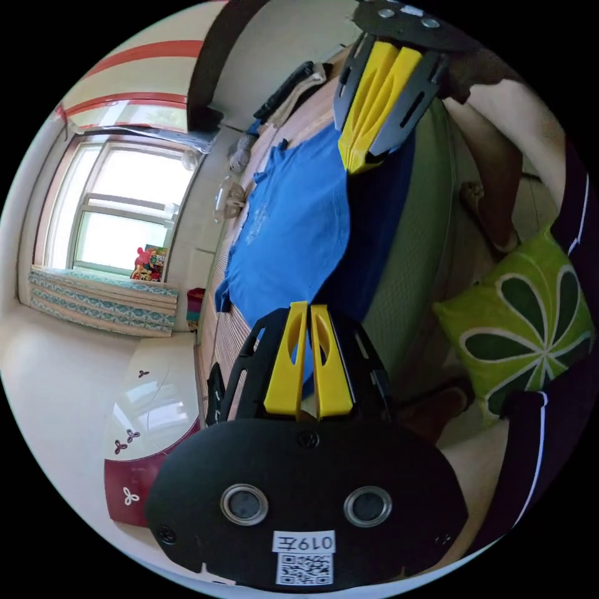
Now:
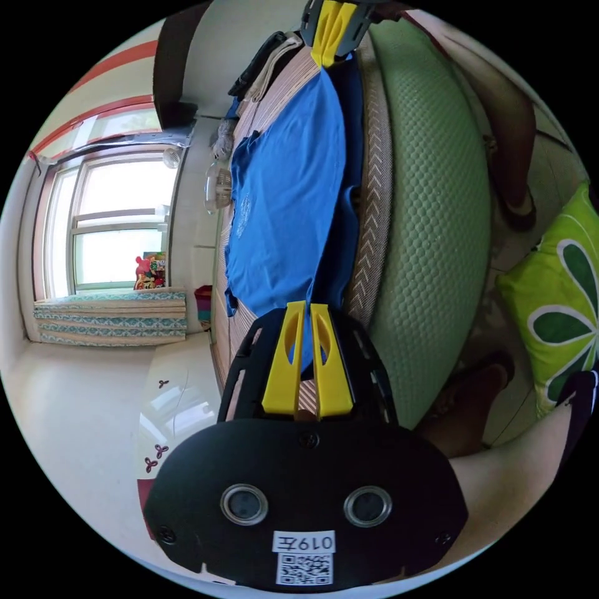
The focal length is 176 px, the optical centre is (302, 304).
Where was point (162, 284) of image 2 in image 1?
[158, 279]
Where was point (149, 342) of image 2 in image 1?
[135, 332]
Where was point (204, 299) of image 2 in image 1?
[196, 301]
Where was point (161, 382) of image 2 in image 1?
[141, 372]
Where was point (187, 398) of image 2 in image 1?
[163, 395]
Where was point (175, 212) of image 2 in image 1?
[183, 213]
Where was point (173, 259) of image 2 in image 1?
[172, 257]
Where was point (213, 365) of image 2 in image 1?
[194, 366]
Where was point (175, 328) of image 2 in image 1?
[163, 323]
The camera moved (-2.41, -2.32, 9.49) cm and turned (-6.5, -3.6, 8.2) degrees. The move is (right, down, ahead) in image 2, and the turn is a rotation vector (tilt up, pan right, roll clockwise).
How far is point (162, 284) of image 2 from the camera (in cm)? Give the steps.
Same point in image 1: (158, 279)
Lens distortion: too large to triangulate
Depth: about 184.8 cm
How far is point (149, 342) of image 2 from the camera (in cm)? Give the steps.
Same point in image 1: (135, 332)
Lens distortion: too large to triangulate
Depth: about 170.6 cm
